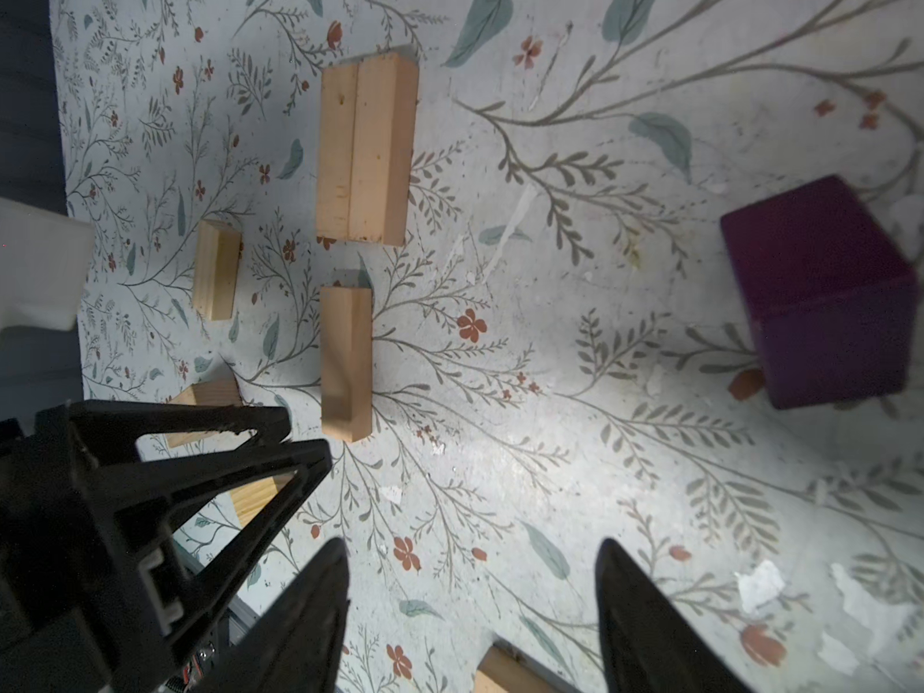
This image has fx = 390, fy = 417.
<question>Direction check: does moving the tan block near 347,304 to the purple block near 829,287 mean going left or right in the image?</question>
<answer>right</answer>
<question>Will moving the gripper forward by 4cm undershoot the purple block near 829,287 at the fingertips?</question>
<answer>no</answer>
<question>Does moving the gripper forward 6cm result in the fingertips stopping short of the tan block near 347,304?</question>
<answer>yes</answer>
